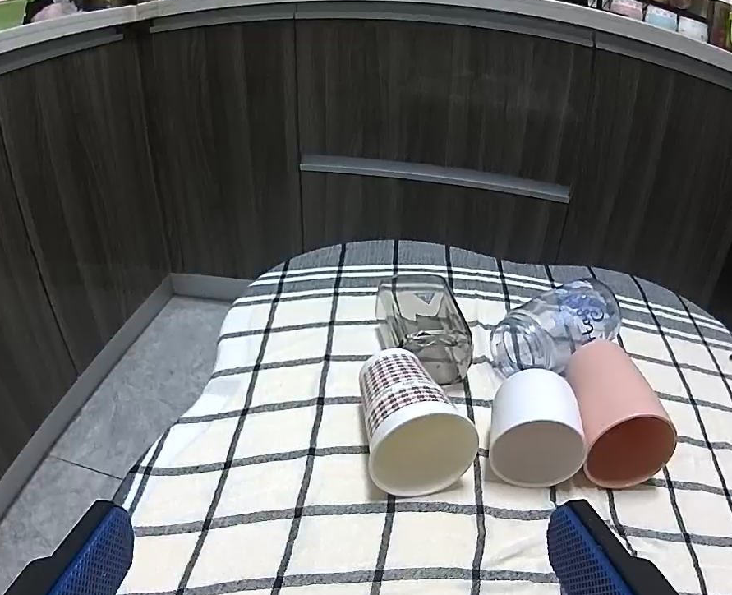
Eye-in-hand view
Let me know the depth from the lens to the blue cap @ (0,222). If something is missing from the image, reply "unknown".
unknown
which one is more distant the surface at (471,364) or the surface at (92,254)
The surface at (92,254)
